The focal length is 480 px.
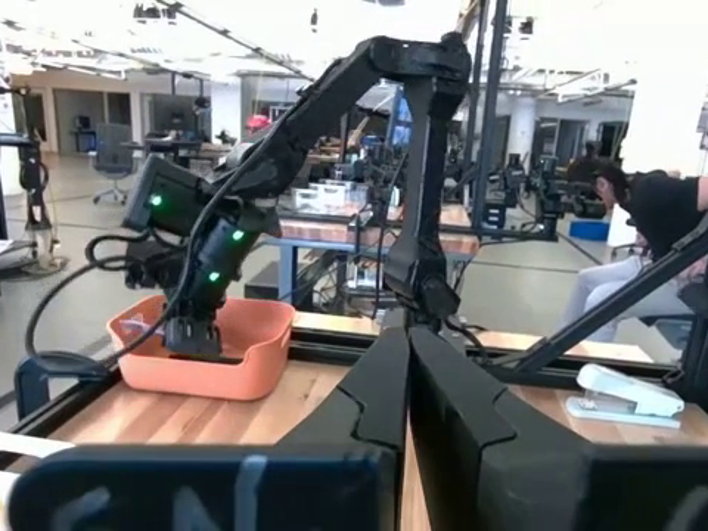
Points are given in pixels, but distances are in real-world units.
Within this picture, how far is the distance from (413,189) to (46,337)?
2.70m

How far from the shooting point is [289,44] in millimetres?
4685

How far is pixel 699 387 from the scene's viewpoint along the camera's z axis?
58.9 cm

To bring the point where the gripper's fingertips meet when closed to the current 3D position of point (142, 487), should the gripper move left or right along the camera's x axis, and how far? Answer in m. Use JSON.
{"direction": "left", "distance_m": 0.029}

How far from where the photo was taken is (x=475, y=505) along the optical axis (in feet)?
0.20

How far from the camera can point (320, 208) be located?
1.91 m

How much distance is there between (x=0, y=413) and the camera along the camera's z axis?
1.92 m

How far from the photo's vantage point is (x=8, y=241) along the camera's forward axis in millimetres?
3581

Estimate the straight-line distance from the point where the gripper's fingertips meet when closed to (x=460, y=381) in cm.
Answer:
3.3

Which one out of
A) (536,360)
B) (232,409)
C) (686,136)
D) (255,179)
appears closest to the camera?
(255,179)

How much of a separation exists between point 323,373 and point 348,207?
133.4 centimetres

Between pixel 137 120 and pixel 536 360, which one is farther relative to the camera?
pixel 137 120

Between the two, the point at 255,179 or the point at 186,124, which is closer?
the point at 255,179

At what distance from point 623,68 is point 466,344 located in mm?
4530

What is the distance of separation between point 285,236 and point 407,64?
1.23 m

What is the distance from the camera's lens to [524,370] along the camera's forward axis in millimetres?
625

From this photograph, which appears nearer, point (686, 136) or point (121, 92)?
point (686, 136)

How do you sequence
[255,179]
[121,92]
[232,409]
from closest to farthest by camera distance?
[255,179] < [232,409] < [121,92]

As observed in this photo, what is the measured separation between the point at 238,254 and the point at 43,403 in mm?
285

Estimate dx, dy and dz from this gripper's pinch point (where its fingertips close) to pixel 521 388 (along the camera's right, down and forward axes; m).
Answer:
(0.206, 0.142, 0.510)

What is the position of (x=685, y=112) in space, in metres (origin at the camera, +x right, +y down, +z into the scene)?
(2.561, -1.182, 3.583)

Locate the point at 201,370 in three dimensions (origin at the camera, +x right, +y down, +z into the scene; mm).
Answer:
(-171, 119, 541)

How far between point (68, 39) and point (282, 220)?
4365mm

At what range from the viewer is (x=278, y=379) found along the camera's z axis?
599 millimetres

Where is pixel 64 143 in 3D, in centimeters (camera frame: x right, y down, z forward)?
(-295.7, -124.3, 495.0)

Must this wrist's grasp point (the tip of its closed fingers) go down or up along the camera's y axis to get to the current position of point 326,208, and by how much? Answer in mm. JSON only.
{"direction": "up", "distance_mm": 245}

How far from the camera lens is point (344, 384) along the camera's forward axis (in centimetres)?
7.6
